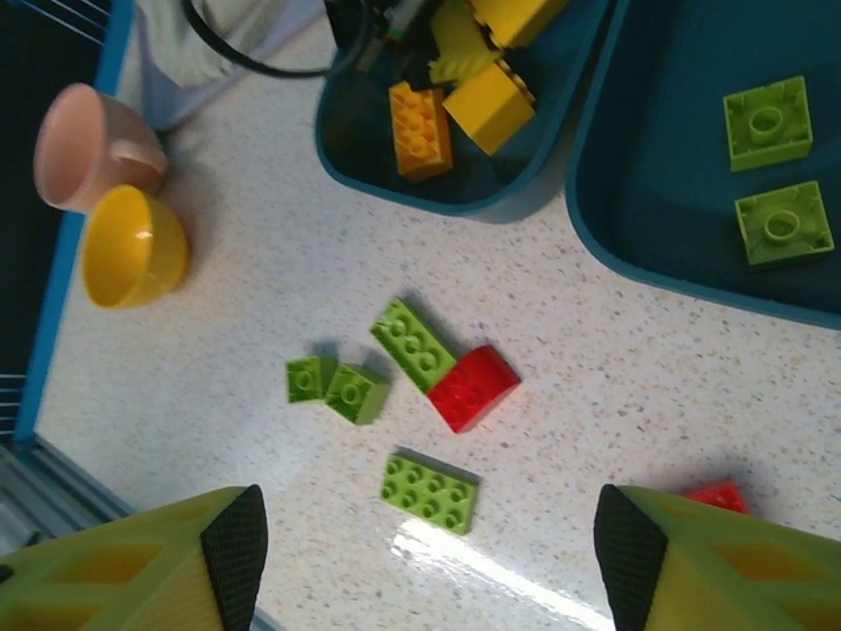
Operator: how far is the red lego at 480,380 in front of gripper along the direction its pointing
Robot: 7.4 inches
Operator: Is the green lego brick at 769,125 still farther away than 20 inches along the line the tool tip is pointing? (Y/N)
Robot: N
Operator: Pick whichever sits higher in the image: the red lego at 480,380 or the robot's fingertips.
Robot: The red lego at 480,380
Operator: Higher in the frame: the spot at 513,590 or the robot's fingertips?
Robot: The robot's fingertips
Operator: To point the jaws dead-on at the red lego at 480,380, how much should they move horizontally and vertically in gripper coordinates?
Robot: Right: 1.2 inches; down: 3.7 inches
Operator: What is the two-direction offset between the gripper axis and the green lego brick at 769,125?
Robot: Right: 6.3 inches; up: 1.9 inches
